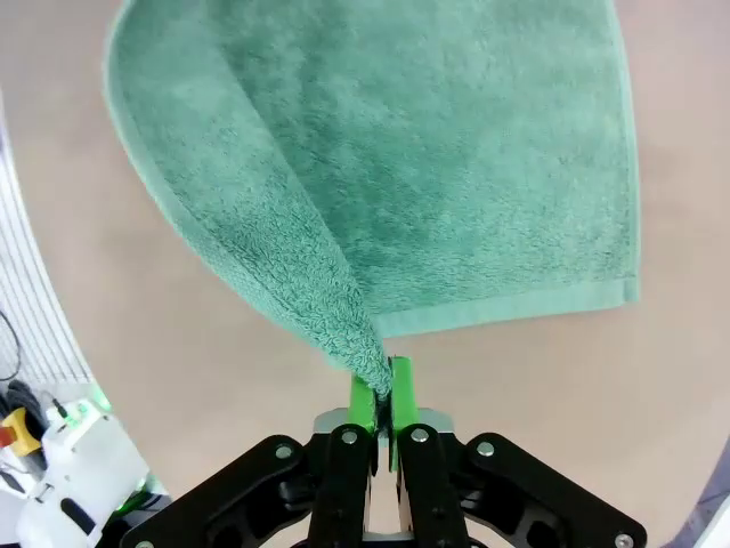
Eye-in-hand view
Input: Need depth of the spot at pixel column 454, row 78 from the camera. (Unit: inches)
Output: About 7.7 inches
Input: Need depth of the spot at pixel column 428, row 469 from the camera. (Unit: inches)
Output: About 3.5 inches
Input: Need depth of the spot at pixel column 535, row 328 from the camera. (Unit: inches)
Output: About 9.8 inches
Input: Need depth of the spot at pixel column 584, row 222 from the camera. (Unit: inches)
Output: About 8.6 inches
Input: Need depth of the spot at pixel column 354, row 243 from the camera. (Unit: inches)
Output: About 9.3 inches
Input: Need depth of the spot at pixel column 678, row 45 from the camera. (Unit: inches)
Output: About 6.6 inches
